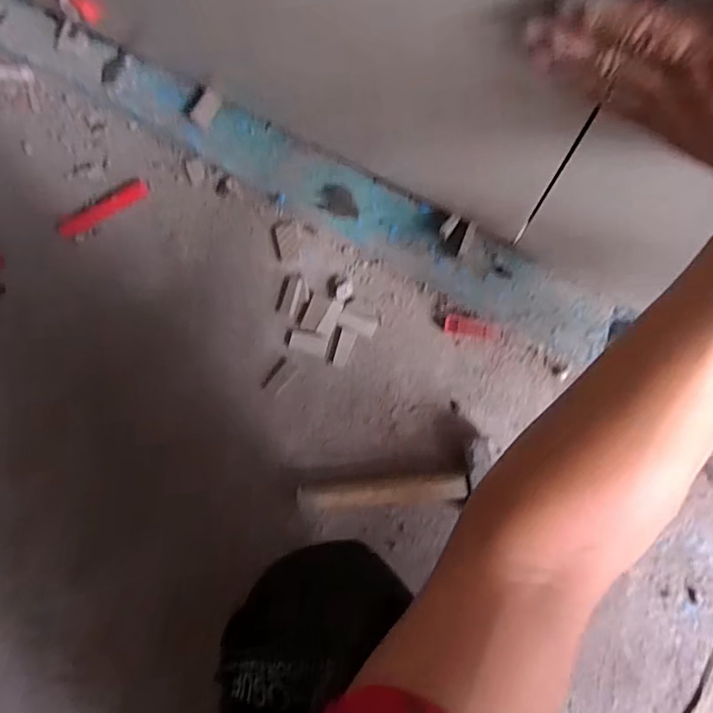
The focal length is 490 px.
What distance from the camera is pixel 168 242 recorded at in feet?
2.28

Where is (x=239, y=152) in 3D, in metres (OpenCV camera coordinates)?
(-0.158, -0.275, 0.662)

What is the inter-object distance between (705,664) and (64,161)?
106.2 cm

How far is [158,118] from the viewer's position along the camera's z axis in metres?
0.68

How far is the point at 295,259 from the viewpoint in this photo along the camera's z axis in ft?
2.18

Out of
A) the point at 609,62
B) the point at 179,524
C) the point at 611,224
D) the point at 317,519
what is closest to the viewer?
the point at 609,62

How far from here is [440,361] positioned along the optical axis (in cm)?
63.5

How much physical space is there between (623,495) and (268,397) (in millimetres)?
471

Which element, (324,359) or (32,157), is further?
(32,157)

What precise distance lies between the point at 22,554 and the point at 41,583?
0.05m

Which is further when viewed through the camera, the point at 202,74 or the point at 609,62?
the point at 202,74

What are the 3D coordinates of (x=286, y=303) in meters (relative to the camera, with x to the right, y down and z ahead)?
(-0.094, -0.071, 0.660)

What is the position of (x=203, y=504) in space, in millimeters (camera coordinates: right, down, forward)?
(-225, 219, 726)

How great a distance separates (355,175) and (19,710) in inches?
32.16

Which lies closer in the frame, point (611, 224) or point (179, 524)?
point (611, 224)

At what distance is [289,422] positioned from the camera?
2.104 ft

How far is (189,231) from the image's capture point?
0.69 meters

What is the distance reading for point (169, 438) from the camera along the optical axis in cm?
70.8

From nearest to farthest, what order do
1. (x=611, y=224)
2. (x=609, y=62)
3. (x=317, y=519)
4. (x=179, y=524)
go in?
(x=609, y=62) < (x=611, y=224) < (x=317, y=519) < (x=179, y=524)

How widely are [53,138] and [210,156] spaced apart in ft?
0.87

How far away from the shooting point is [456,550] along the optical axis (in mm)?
261

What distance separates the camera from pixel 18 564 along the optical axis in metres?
0.66

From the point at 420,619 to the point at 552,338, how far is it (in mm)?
439
